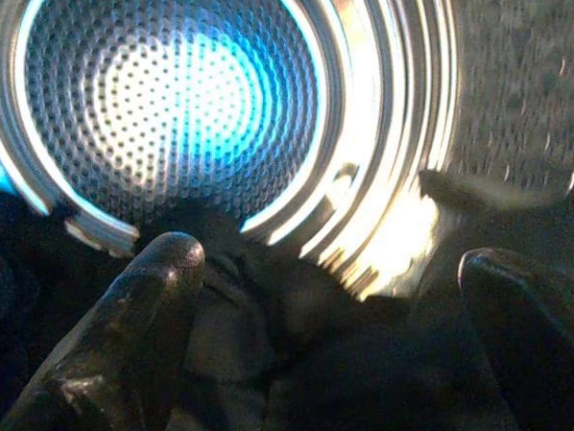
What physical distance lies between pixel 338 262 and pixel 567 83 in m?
0.306

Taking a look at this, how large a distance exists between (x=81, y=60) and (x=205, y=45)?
13.6cm

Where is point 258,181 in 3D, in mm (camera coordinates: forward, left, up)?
(521, 37, 44)

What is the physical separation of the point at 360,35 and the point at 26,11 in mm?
354

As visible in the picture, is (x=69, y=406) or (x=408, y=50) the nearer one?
(x=69, y=406)

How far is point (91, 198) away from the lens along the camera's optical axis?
46.5cm

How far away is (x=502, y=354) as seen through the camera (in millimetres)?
83

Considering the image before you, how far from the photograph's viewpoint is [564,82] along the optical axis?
353 mm

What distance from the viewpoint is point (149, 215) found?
49.4cm

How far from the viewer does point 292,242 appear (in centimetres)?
51.8

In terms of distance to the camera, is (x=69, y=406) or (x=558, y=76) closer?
(x=69, y=406)

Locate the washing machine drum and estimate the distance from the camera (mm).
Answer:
(170,98), 474 mm

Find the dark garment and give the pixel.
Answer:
(275, 376)

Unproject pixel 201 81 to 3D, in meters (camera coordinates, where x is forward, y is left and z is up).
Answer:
(0.477, 0.104, 0.162)

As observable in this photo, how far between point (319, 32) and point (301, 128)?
117 millimetres

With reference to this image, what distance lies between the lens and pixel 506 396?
3.18 inches

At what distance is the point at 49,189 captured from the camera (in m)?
0.438

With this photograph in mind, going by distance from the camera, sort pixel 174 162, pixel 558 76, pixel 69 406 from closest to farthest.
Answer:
pixel 69 406 < pixel 558 76 < pixel 174 162

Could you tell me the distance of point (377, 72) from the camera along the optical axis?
0.487m
